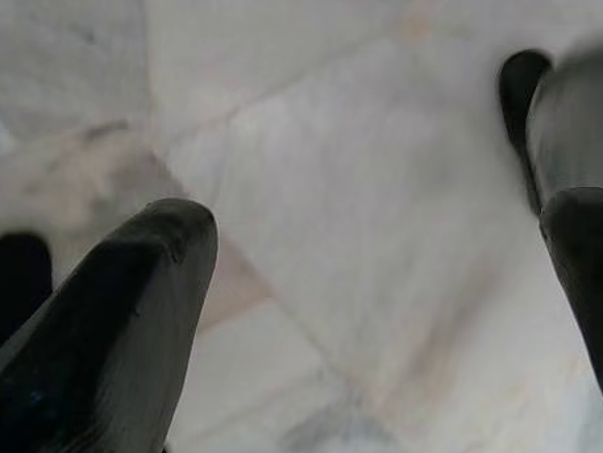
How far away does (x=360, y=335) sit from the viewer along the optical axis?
2.168 ft

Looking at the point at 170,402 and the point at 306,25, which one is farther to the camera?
the point at 306,25

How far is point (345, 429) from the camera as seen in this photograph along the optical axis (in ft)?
2.251

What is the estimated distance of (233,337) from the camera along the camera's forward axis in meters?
0.699

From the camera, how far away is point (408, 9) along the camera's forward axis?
58.1 cm

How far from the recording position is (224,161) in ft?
2.172

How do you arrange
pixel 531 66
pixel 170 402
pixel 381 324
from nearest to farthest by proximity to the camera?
pixel 170 402 < pixel 531 66 < pixel 381 324

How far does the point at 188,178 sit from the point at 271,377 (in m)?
0.271

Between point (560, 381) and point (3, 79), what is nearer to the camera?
point (560, 381)

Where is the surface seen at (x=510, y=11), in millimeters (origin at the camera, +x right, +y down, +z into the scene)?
(230, -238, 557)

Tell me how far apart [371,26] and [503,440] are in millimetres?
518

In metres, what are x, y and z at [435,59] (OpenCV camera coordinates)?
(0.151, -0.189, 0.584)

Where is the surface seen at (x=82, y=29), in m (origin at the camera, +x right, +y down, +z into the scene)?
(-0.275, -0.248, 0.682)

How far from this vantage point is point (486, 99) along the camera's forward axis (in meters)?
0.579

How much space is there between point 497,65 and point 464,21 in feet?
0.201

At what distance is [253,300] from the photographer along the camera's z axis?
2.246 feet

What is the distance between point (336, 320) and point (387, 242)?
0.117 m

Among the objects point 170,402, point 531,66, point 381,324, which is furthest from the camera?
point 381,324

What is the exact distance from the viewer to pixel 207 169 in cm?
66.9

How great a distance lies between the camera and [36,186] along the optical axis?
735 mm

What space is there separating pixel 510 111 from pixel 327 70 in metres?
0.214

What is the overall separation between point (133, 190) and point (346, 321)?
0.316 m

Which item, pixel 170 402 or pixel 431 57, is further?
pixel 431 57
